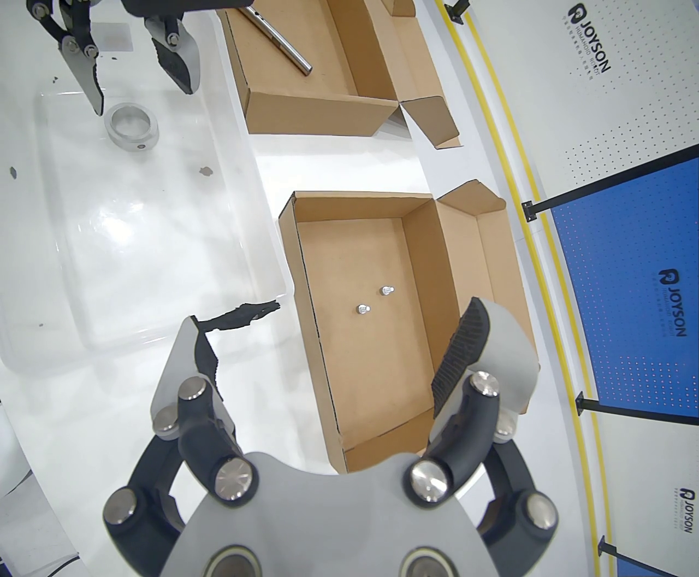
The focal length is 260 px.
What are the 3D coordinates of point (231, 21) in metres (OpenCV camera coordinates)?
(-0.153, -0.365, 0.332)

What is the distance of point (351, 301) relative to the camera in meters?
0.367

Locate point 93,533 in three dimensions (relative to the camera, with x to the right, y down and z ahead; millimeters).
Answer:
(-227, 226, 211)

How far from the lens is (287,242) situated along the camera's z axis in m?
0.312

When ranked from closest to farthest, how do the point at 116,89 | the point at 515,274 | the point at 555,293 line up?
the point at 116,89, the point at 515,274, the point at 555,293

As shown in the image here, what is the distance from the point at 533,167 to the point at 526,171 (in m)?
0.062

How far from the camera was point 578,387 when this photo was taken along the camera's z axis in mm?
1928

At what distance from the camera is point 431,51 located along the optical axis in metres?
1.471

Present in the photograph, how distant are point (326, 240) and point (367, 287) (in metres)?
0.090

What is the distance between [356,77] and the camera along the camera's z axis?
410 millimetres

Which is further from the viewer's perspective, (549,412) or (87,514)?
(549,412)

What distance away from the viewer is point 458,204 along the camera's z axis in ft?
1.414

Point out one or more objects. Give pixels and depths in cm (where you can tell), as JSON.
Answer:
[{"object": "silver metal ring", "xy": [130, 140]}, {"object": "clear plastic tray", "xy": [135, 246]}, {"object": "black jagged scrap", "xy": [241, 313]}, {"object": "metal rod", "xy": [282, 41], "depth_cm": 35.2}]

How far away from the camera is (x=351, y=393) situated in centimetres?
34.8

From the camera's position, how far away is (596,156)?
143.8 centimetres

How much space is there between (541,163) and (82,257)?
2.349m

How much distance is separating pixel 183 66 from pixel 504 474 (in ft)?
1.089
